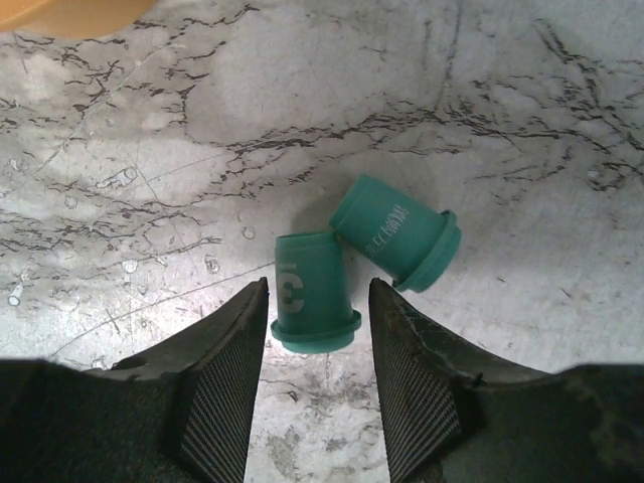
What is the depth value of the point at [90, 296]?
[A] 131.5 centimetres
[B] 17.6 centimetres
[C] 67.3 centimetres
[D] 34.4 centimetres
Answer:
[B]
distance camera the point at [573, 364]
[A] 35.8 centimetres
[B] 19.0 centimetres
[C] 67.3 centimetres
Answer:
[B]
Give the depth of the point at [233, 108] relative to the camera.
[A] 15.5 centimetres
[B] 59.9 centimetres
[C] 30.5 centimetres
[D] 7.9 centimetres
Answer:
[A]
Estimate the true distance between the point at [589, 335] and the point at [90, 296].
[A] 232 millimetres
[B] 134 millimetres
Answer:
[A]
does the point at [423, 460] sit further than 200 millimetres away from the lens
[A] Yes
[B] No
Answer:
[B]
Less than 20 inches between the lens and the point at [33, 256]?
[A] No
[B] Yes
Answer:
[B]
